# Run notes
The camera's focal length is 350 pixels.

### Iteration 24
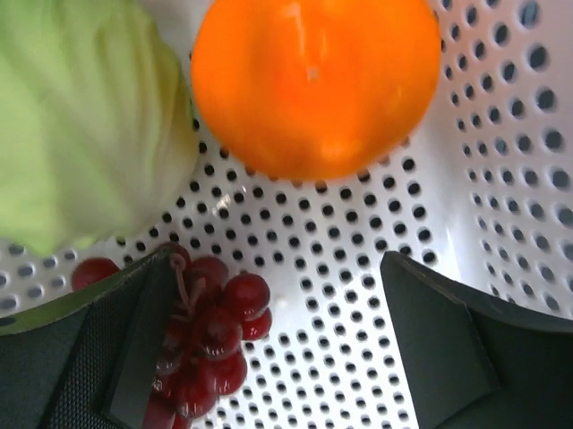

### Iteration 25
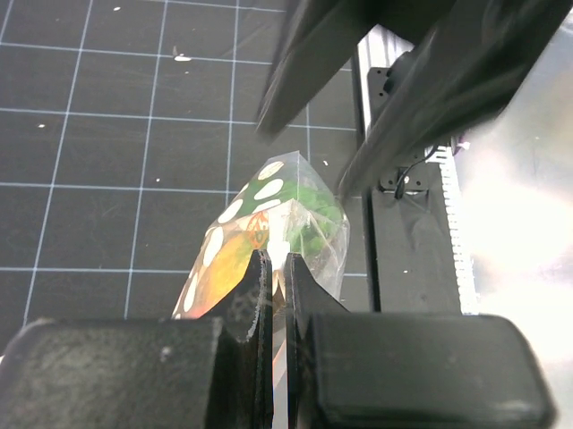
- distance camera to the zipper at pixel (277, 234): 6.3 in
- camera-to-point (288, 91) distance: 6.1 in
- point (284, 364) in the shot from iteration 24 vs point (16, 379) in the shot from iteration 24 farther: point (284, 364) in the shot from iteration 24
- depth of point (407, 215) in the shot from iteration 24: 6.8 in
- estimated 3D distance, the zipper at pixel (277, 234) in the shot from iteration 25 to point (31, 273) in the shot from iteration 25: 15.1 in
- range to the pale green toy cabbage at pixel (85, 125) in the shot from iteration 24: 4.1 in
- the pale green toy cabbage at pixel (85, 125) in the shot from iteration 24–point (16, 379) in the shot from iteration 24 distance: 2.8 in
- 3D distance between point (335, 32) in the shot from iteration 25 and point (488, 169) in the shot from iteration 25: 17.6 in
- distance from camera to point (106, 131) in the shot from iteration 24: 4.3 in
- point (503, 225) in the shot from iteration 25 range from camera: 19.1 in
